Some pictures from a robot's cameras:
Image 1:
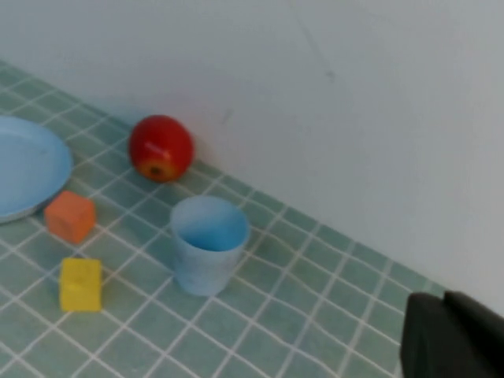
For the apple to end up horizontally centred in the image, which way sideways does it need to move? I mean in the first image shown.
right
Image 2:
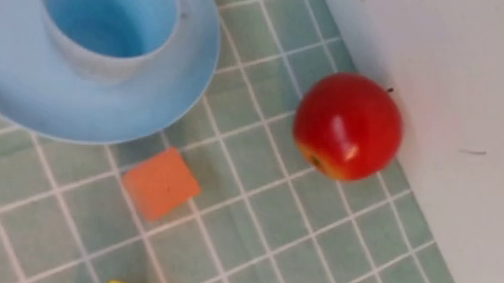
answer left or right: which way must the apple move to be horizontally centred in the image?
left
